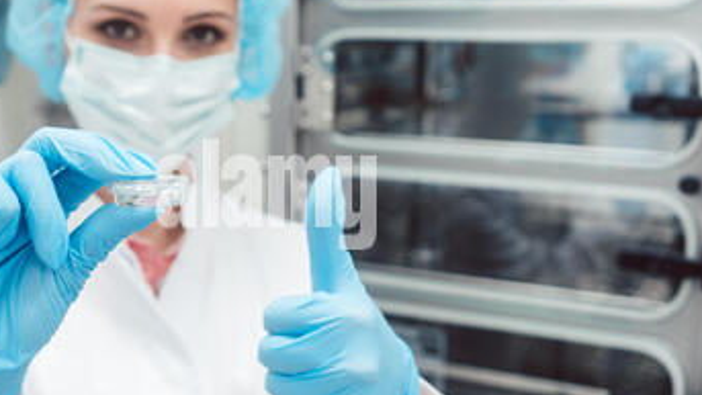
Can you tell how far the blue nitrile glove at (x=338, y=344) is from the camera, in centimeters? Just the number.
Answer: 67.6
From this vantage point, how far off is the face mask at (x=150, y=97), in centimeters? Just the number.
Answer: 79.7
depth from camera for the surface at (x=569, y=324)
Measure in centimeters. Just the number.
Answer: 102.2
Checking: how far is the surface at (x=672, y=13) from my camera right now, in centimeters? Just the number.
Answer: 93.4
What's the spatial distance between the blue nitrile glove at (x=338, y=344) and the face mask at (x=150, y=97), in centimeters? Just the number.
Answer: 24.7
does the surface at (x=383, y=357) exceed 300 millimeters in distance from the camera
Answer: Yes.
